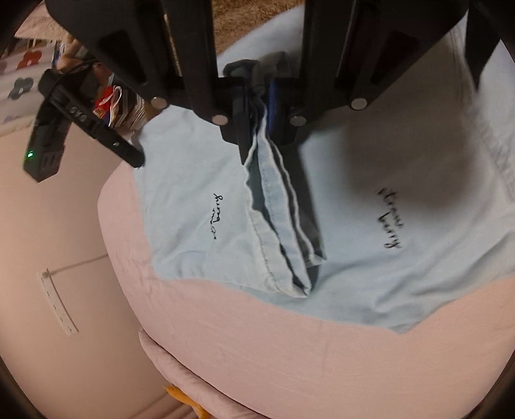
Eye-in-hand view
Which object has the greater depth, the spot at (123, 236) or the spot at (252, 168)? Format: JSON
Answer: {"answer": "spot at (123, 236)"}
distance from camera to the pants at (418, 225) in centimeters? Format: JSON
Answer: {"answer_cm": 7.7}
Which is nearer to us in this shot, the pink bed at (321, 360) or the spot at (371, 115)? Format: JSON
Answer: {"answer": "spot at (371, 115)"}
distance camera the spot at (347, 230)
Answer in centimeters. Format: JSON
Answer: {"answer_cm": 10.0}
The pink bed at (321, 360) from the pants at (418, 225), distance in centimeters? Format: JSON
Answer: {"answer_cm": 14.7}
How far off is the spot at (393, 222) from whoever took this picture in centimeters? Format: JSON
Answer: {"answer_cm": 8.5}
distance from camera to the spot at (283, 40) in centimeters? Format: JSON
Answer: {"answer_cm": 8.8}
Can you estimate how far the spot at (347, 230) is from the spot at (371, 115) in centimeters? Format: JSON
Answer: {"answer_cm": 6.4}
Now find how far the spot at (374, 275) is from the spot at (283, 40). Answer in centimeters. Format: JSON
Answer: {"answer_cm": 15.1}
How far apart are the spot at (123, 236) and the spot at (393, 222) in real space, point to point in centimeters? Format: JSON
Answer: {"answer_cm": 46.9}
